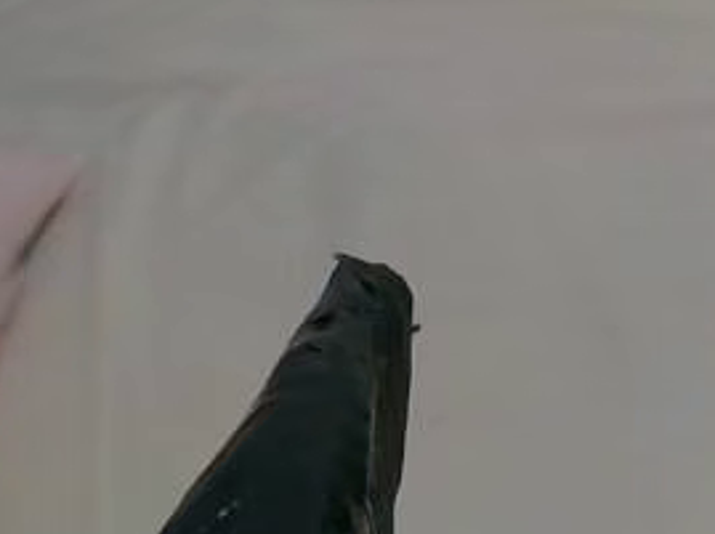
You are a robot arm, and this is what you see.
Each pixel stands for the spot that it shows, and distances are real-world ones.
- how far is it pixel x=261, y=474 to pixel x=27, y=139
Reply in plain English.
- Best guess: 72.6 cm.
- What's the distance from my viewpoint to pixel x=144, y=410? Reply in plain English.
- It's roughly 57.2 cm from the lens.
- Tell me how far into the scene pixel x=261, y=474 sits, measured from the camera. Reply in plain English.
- I'd say 7.3 cm.
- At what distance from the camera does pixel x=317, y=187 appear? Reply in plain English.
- Somewhere near 65.3 cm.
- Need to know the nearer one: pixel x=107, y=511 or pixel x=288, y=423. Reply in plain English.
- Pixel x=288, y=423, I think.
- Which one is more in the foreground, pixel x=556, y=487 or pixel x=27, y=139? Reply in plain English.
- Closer: pixel x=556, y=487
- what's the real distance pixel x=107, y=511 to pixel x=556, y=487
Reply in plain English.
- I'd say 21.5 cm.
